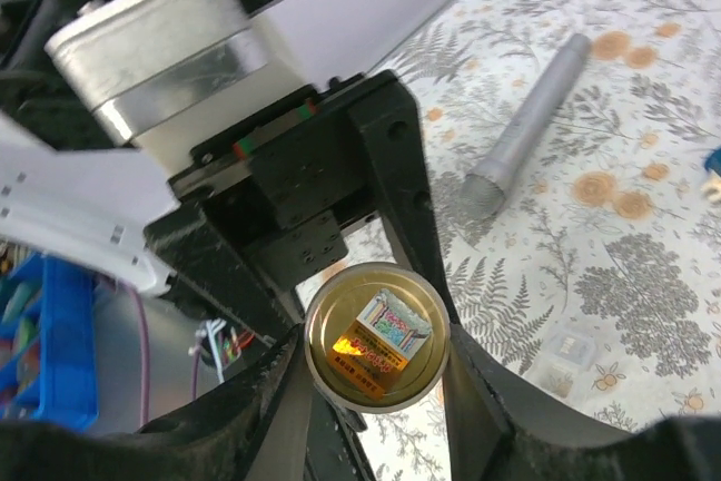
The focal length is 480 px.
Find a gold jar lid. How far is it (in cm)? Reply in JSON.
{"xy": [345, 295], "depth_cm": 13.2}
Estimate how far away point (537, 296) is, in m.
0.457
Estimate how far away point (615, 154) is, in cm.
47.4
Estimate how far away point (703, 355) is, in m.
0.373
